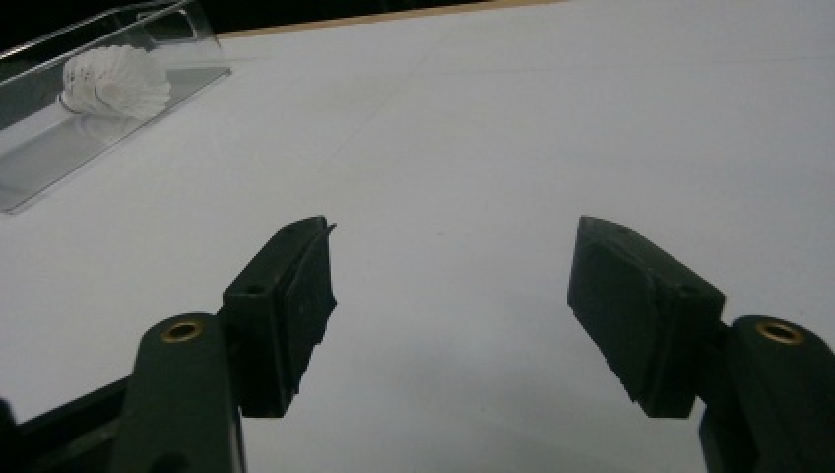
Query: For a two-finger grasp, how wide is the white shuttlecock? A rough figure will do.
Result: 57 millimetres
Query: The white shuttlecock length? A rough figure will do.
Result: 89 millimetres
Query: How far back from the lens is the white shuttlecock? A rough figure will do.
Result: 360 millimetres
